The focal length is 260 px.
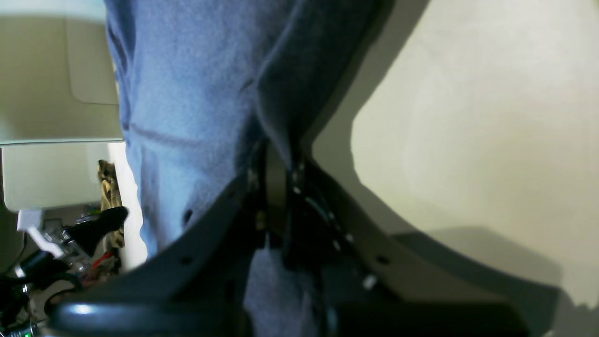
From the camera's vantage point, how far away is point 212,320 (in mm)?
38

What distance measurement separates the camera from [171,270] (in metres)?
0.06

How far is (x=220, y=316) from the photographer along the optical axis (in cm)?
3.8

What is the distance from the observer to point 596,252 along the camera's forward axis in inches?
2.39

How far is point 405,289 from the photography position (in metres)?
0.05

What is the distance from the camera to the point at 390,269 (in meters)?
0.06

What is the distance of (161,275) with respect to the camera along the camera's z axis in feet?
0.18
